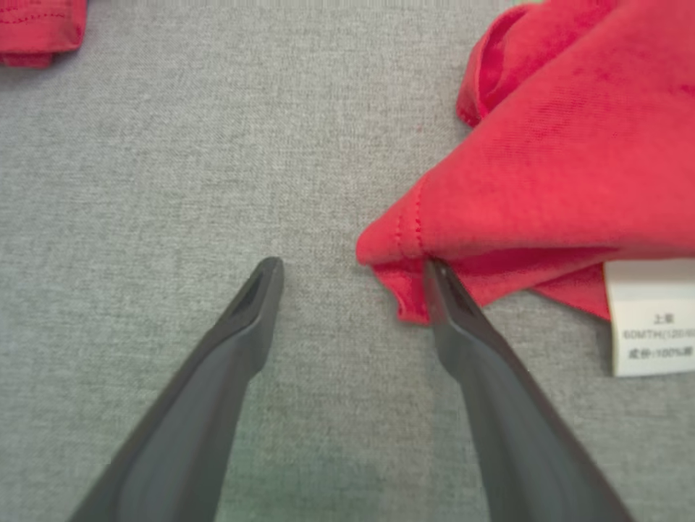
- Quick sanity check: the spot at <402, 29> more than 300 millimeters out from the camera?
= No.
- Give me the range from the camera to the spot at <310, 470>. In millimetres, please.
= 93
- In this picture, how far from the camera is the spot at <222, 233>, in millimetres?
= 111
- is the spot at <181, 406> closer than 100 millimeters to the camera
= Yes.
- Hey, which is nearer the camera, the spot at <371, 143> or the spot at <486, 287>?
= spot at <486, 287>
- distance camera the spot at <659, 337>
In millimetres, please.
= 94
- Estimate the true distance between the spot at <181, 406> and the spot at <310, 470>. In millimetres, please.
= 46
